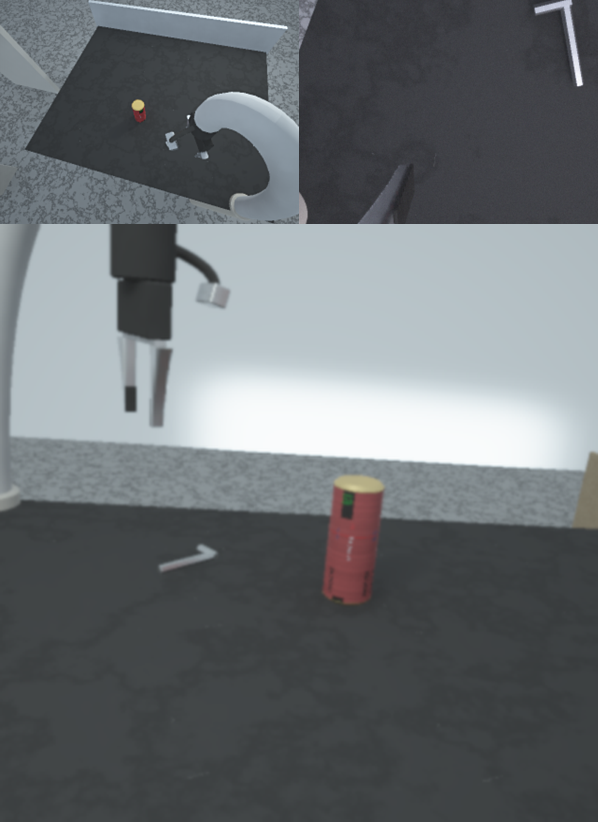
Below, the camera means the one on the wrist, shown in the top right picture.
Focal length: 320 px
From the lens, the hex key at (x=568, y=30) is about 0.27 m away.
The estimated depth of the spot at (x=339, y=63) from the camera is 0.31 m.
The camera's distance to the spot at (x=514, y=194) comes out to 0.35 m.
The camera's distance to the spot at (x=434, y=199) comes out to 0.36 m.
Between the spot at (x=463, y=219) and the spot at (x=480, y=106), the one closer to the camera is the spot at (x=480, y=106).
